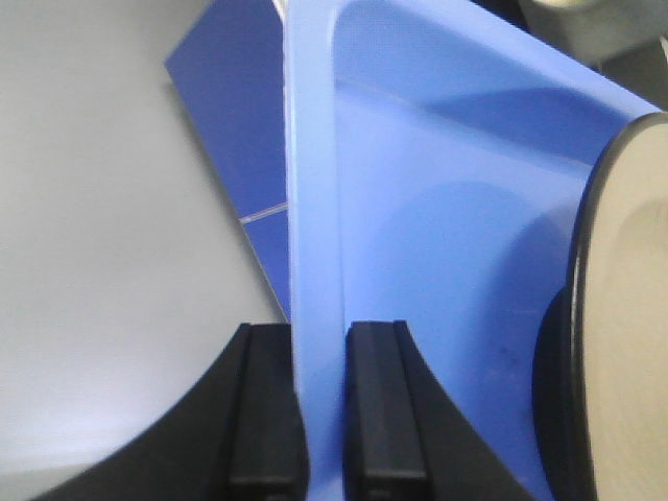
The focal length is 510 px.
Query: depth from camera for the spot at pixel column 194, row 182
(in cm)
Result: Looks like 121.2 centimeters.
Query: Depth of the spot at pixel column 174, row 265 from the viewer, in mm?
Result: About 1101 millimeters.
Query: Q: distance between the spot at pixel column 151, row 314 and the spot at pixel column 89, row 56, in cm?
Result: I get 69.5 centimeters.
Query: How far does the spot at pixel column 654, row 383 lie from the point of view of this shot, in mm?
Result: 202 millimeters.
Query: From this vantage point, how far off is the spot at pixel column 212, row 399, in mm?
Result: Roughly 81 millimeters.
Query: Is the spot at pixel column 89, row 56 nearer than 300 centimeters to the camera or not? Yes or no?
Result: yes
